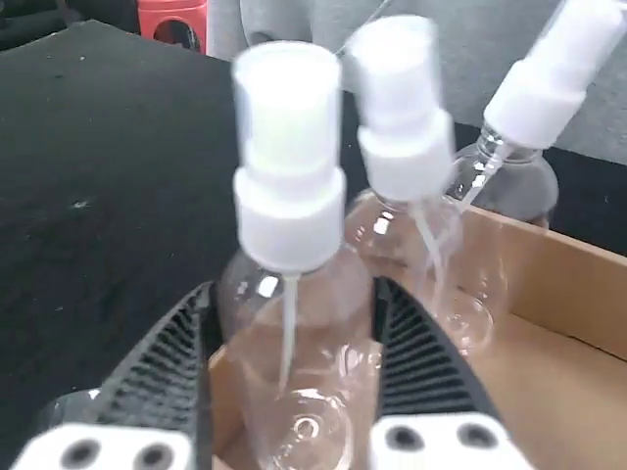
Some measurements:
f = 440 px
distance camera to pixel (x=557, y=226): 10.1 inches.
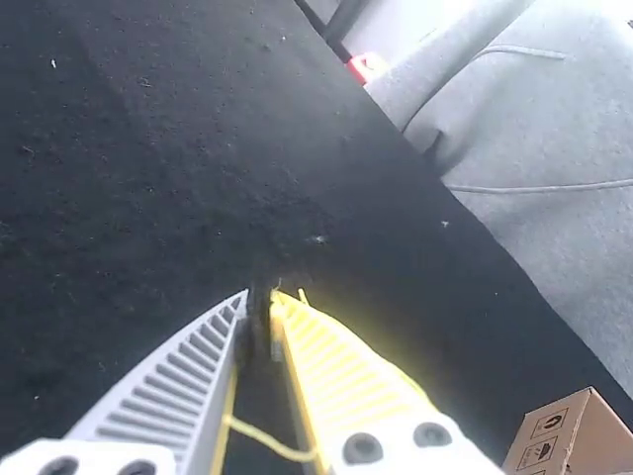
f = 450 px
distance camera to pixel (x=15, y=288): 7.3 inches.
